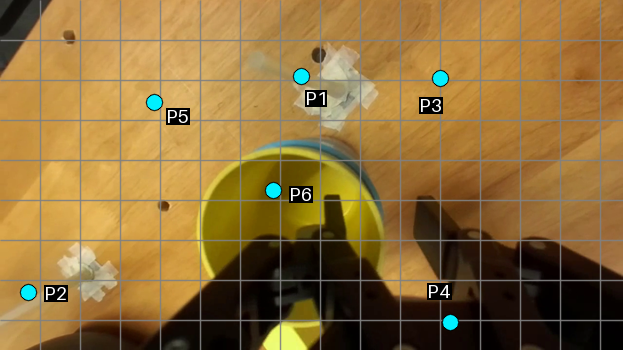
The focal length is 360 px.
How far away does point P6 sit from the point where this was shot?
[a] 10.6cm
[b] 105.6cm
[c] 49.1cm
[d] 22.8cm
d
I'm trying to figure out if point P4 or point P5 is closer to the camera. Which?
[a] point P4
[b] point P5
a
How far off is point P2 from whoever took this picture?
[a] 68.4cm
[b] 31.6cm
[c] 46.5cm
b
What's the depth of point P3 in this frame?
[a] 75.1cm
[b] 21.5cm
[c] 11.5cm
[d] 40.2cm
b
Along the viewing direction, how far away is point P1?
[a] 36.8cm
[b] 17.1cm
b
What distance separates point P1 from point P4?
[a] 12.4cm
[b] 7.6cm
a
